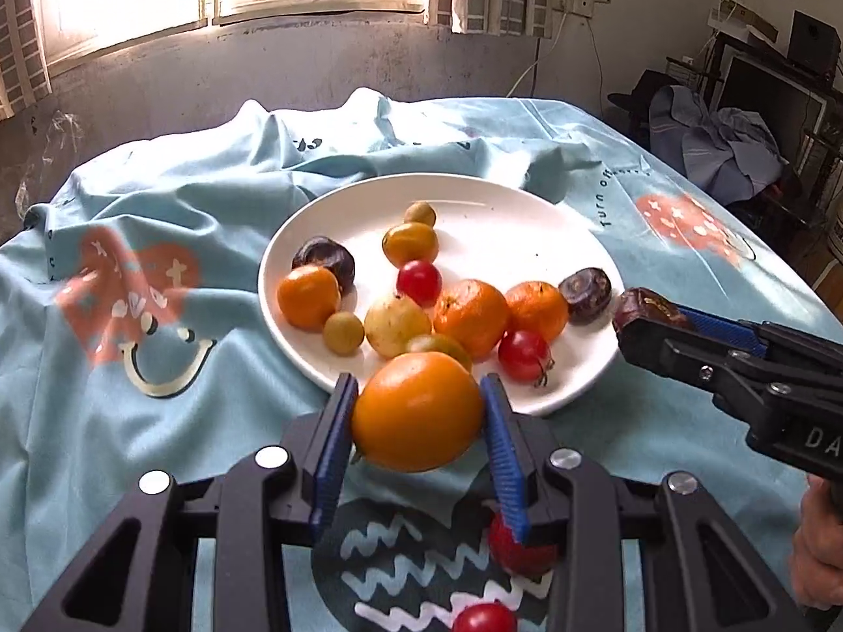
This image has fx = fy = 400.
The white plate at (574, 389) is fixed in place; which horizontal direction should the orange tomato at (414, 421) be shifted to reach it?
A) left
B) right
Answer: B
Is the orange tomato at (414, 421) broader than 0.08 metres?
A) No
B) Yes
Answer: A
Which way, closer to the camera or farther from it, must the orange tomato at (414, 421) be carried to arrive at the white plate at (574, 389)?
A) farther
B) closer
Answer: A
